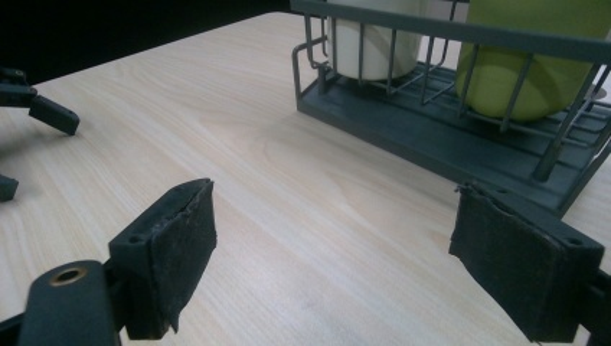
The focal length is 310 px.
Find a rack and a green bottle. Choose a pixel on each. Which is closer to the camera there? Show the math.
Rack: at (538, 159), depth ≈ 20.0 cm
Green bottle: at (562, 18), depth ≈ 14.9 cm
Compare the depths: 14.9 < 20.0
Closer: green bottle
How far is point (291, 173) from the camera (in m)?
0.243
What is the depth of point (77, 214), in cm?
22.8
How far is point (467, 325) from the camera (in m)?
0.148
